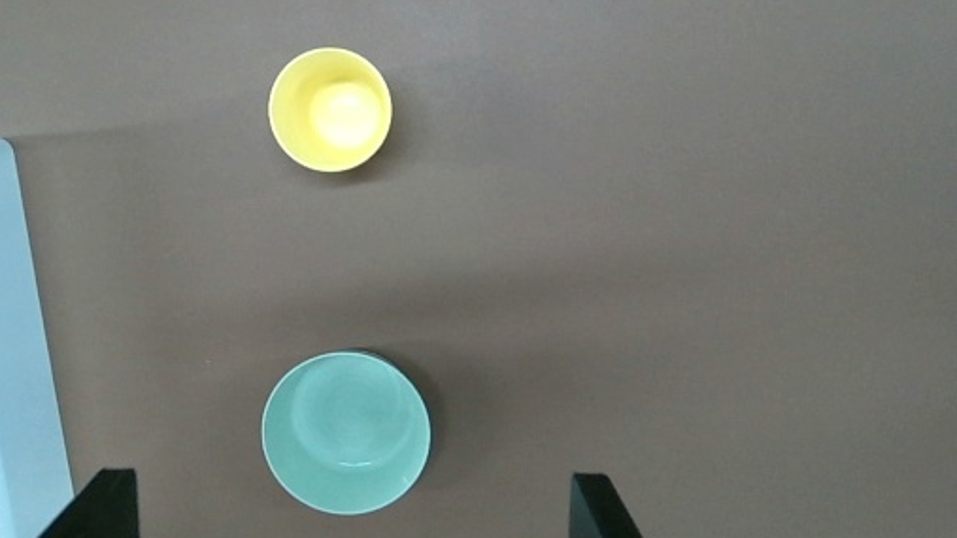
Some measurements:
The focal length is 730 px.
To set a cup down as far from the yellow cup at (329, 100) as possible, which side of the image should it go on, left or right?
right

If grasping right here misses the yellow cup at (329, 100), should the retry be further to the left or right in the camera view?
left

